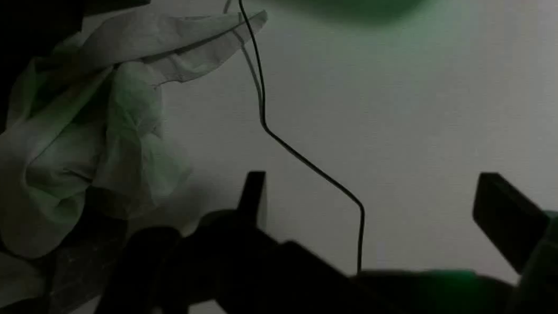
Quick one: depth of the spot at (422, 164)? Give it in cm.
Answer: It's roughly 47.9 cm from the lens.
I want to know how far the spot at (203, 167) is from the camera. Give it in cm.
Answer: Roughly 56.8 cm from the viewpoint.
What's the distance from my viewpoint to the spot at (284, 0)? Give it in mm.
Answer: About 502 mm from the camera.
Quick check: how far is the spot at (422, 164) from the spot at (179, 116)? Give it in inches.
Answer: Looks like 13.5 in.
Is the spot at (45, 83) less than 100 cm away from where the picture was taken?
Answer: yes
